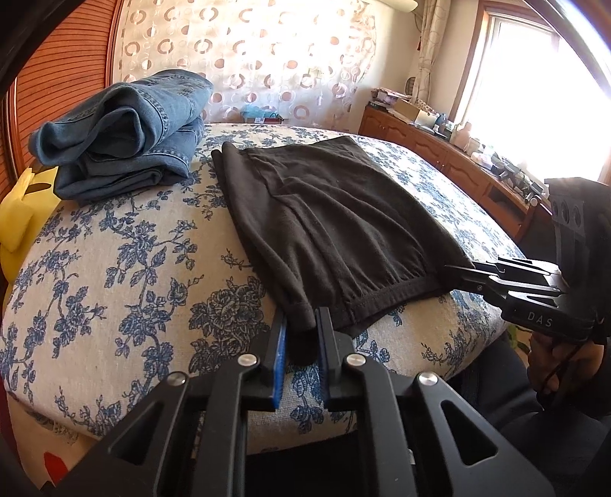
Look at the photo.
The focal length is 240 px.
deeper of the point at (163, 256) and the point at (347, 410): The point at (163, 256).
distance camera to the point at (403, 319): 148 mm.
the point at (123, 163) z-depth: 156 mm.
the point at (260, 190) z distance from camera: 211 mm.
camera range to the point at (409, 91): 1767 mm.
